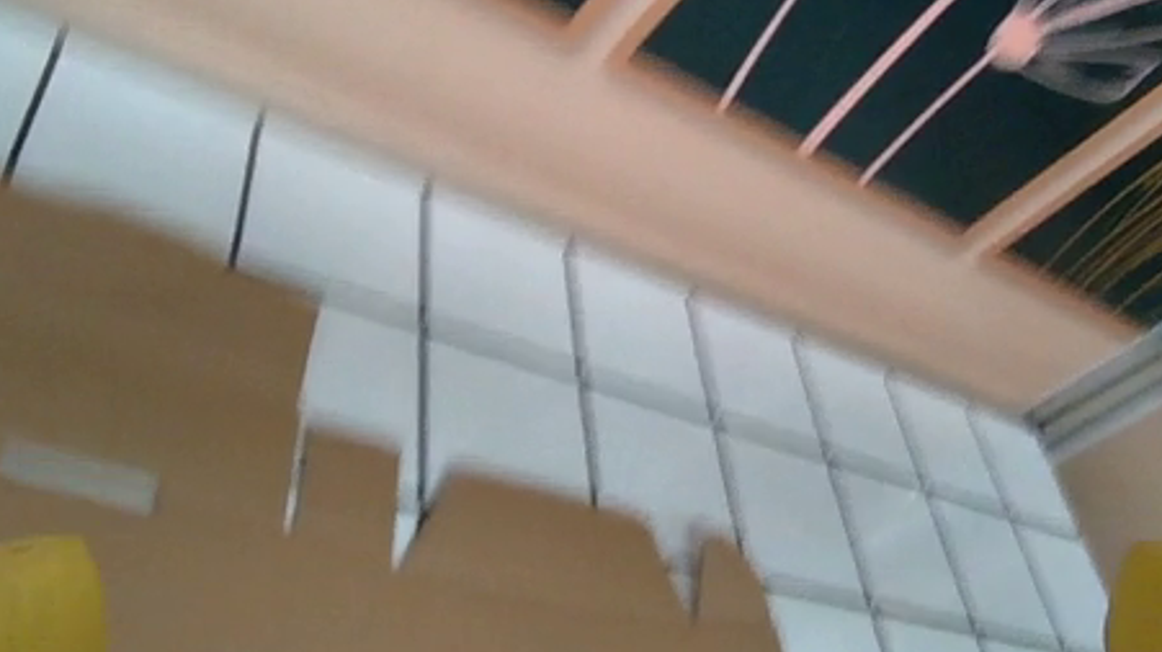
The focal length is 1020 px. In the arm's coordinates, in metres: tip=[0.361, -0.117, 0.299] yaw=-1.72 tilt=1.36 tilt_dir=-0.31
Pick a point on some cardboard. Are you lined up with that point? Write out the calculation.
Cardboard: pixel (47, 320)
Where the gripper would land, going straight down: below the picture
Error right in the picture: about -0.047 m
Error up in the picture: about 0.221 m
Picture right, in the arm's axes = (cos(yaw), sin(yaw)) = (cos(-1.72), sin(-1.72)) = (-0.149, -0.989)
Picture up, in the arm's axes = (-sin(yaw), cos(yaw)) = (0.989, -0.149)
Move = error right * picture right + error up * picture up = -0.047 * (-0.149, -0.989) + 0.221 * (0.989, -0.149) = (0.226, 0.014) m
New position = tip + move = (0.361, -0.117) + (0.226, 0.014) = (0.587, -0.103) m
Length of the move = sqrt(0.226^2 + 0.014^2) = 0.226 m
Lined up (within 0.02 m)? 0.226 >= 0.02, so no
